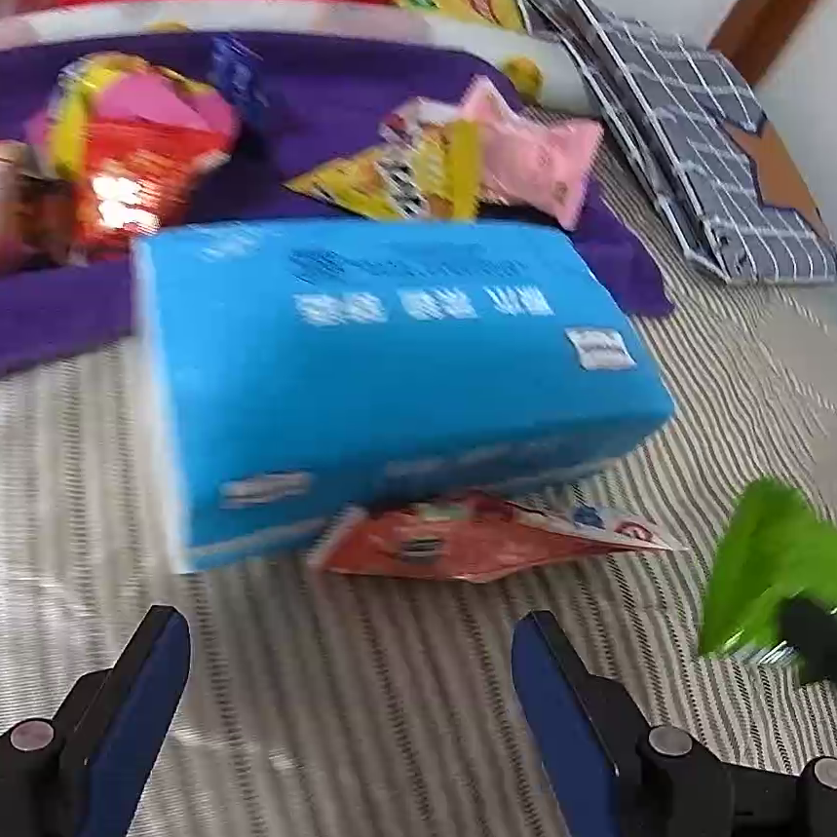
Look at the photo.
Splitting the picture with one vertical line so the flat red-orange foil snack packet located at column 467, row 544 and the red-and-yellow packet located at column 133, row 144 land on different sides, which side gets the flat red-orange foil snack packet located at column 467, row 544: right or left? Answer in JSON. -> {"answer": "right"}
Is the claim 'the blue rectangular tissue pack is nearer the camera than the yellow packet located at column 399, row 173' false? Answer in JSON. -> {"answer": "no"}
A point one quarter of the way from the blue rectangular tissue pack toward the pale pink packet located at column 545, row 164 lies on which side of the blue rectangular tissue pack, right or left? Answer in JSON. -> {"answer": "right"}
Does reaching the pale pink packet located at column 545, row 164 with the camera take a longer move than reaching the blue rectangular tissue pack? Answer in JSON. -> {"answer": "yes"}
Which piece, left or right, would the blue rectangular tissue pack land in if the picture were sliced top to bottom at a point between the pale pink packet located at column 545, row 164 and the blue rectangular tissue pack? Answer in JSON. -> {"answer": "left"}
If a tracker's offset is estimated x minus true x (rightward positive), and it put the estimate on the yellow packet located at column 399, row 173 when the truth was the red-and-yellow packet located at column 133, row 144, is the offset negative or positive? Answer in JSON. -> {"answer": "positive"}
